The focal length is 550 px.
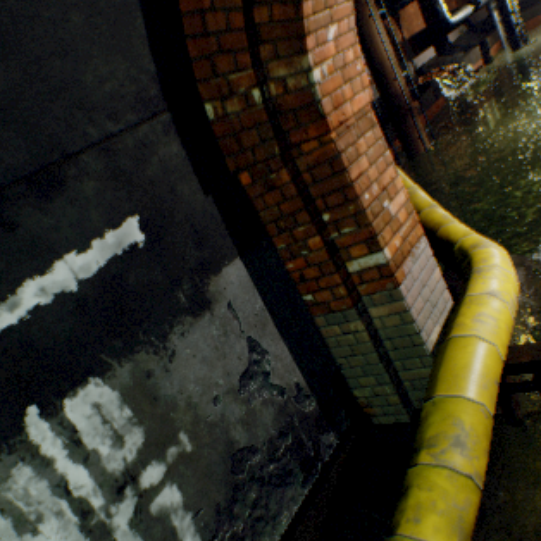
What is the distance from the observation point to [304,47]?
3295mm

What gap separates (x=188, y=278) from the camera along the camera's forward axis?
3238 mm

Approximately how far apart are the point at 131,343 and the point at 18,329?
0.61m

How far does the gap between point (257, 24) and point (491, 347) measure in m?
2.42

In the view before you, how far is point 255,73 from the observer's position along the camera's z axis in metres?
3.37

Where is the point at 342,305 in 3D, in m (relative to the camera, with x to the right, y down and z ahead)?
(0.49, 0.27, 3.82)

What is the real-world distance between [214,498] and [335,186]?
2.05 meters

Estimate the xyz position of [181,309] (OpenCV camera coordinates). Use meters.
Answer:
(-0.51, 0.24, 3.15)

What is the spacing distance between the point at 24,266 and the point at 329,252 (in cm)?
195

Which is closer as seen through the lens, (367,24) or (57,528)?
(57,528)

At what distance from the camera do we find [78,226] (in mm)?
2720

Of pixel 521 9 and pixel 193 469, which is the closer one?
pixel 193 469

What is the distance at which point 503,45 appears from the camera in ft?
127

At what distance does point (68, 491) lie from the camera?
2.36 m

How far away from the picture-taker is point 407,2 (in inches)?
1153

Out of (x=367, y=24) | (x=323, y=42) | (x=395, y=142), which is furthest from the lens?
(x=395, y=142)

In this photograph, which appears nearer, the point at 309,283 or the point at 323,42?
the point at 323,42

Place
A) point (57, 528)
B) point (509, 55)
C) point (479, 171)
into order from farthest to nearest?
point (509, 55), point (479, 171), point (57, 528)

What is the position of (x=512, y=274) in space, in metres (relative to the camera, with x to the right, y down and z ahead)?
(1.90, 0.07, 4.45)

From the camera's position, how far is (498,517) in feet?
11.0

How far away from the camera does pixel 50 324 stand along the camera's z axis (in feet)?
8.21

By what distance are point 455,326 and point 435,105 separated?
86.7ft

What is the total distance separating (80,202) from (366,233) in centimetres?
179
